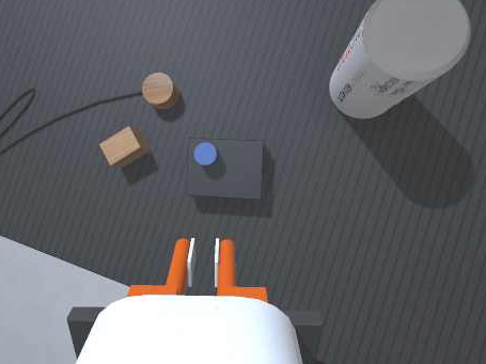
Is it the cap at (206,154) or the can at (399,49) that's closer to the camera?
The can.

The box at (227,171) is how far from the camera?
Approx. 305 mm.

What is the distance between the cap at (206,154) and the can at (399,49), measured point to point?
Approx. 172 mm.

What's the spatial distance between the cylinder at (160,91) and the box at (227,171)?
Approx. 111 mm.

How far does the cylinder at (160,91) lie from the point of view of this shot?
Approx. 316 mm.

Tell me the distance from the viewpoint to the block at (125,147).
Approx. 310 mm.

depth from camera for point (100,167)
Approx. 343 mm.

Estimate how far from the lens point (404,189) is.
Approx. 318 mm.

